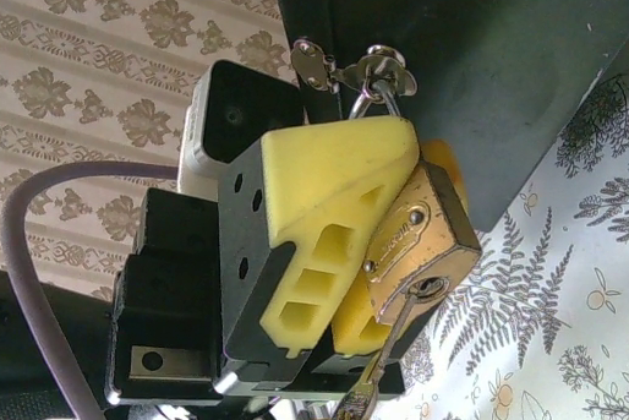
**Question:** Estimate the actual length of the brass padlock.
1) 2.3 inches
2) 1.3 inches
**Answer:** 2) 1.3 inches

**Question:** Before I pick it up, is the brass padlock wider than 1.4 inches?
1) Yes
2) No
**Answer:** 2) No

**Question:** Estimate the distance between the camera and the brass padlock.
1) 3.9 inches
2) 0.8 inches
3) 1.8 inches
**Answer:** 1) 3.9 inches

